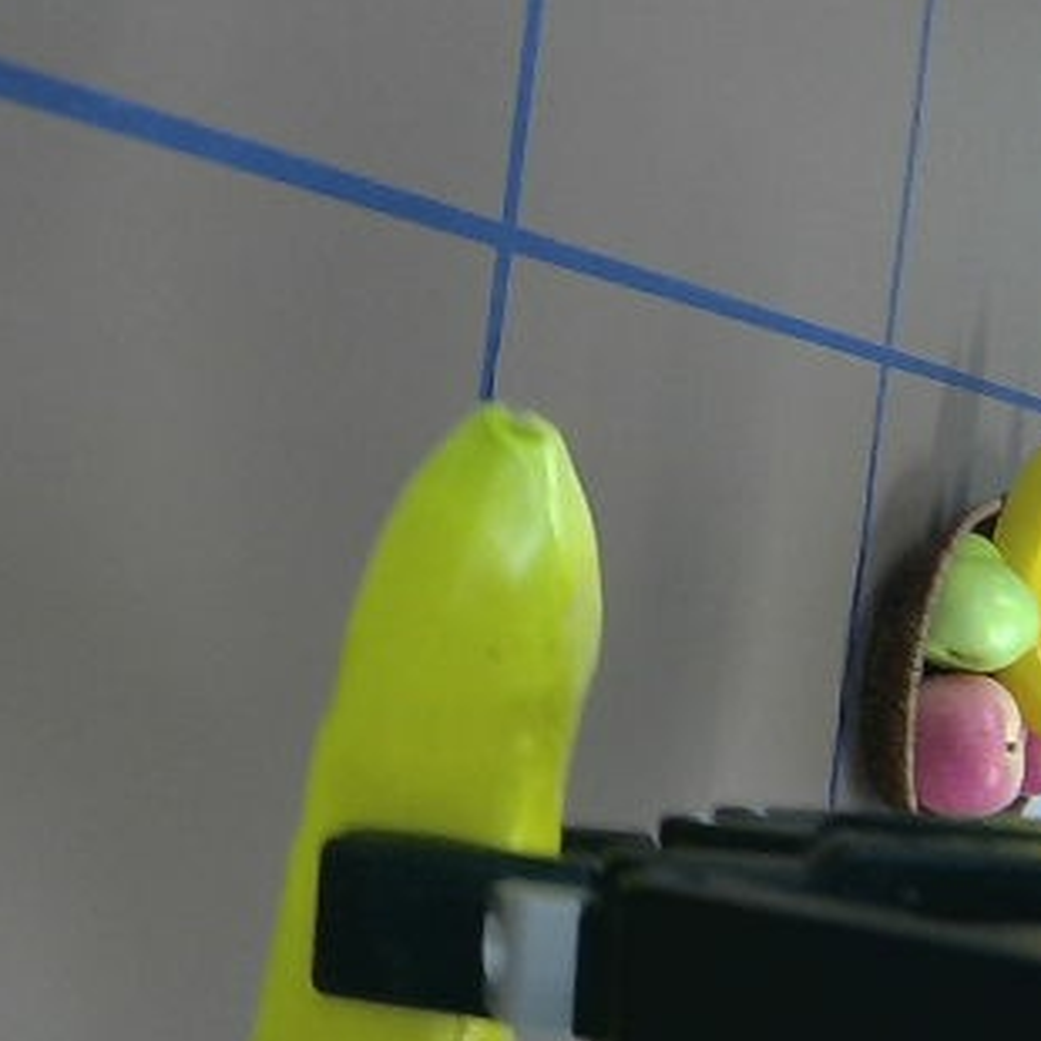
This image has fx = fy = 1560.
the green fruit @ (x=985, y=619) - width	0.06 metres
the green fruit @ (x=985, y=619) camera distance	0.89 metres
